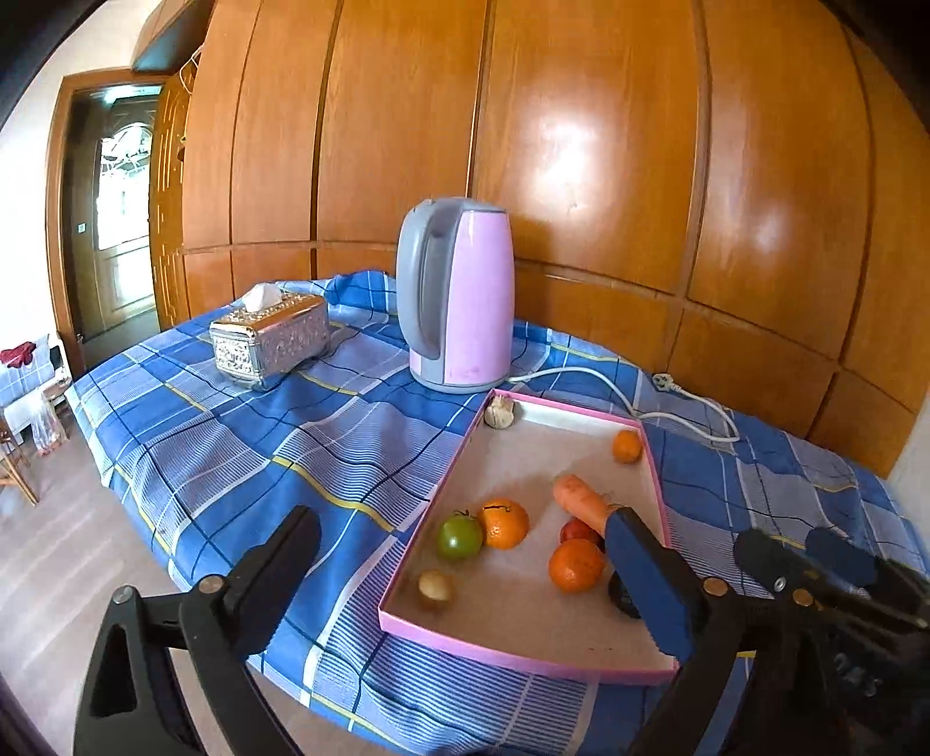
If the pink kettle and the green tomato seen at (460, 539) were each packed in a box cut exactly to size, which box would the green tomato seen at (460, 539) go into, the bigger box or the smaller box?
the smaller box
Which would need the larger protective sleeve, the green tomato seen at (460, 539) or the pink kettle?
the pink kettle
